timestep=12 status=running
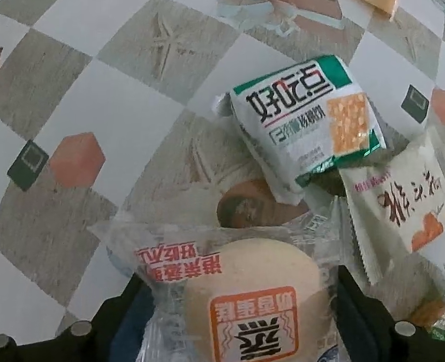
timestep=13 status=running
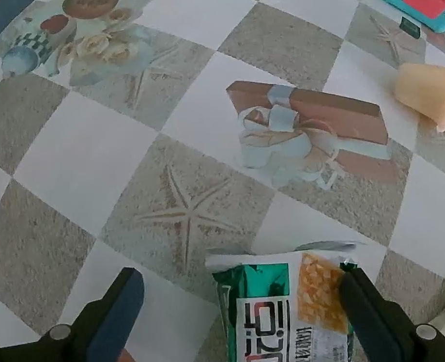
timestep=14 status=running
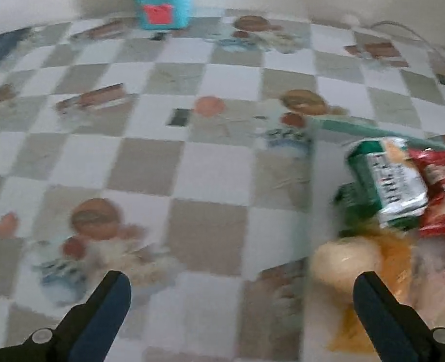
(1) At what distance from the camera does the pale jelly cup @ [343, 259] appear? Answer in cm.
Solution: Approx. 17.4 cm.
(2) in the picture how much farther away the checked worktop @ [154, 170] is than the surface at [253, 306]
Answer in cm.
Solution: Approx. 6.2 cm.
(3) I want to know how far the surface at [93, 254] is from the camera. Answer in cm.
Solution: Approx. 22.5 cm.
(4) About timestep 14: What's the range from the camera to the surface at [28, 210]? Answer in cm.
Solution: Approx. 24.5 cm.
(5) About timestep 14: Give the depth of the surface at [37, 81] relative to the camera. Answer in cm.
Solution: Approx. 34.6 cm.
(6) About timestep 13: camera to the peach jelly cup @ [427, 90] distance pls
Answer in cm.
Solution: Approx. 13.5 cm.
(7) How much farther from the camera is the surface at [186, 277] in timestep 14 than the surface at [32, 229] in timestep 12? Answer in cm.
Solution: 8.3 cm.
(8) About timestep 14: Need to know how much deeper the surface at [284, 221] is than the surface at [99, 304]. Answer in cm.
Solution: Approx. 15.4 cm.
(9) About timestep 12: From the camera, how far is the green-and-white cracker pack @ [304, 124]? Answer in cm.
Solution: Approx. 12.7 cm.
